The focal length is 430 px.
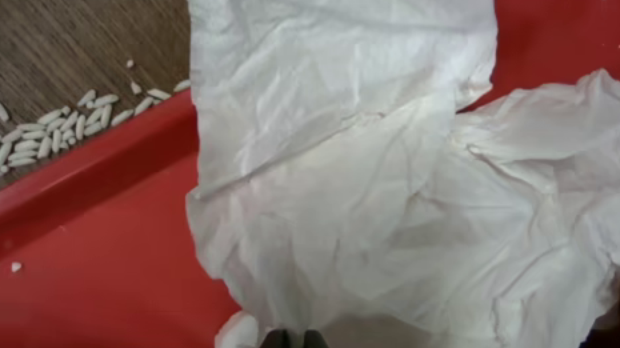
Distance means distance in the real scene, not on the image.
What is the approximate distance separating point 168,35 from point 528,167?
0.097 metres

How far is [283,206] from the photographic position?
0.312 feet

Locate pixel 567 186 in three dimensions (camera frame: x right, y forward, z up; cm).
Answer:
(6.6, 11.1, -0.3)

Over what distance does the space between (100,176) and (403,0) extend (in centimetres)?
8.2

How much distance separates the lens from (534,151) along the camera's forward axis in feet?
0.360

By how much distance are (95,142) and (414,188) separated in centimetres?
7.4

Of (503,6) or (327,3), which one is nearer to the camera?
(327,3)

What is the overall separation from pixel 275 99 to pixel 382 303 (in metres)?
0.051

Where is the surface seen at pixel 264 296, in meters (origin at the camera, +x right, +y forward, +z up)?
(-0.009, 0.089, -0.026)

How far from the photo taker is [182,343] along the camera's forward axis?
12.9 centimetres

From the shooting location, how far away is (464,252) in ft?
0.333

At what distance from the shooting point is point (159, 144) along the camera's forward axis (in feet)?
0.346

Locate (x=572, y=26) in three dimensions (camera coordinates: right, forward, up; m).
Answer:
(0.075, 0.128, 0.042)

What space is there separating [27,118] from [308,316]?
8.7cm

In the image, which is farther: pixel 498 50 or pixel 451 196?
pixel 498 50

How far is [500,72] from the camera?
0.417ft

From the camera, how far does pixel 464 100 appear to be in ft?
0.364

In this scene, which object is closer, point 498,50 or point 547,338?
point 547,338

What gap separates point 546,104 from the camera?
0.114m

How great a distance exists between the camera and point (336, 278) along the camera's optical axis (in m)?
0.095
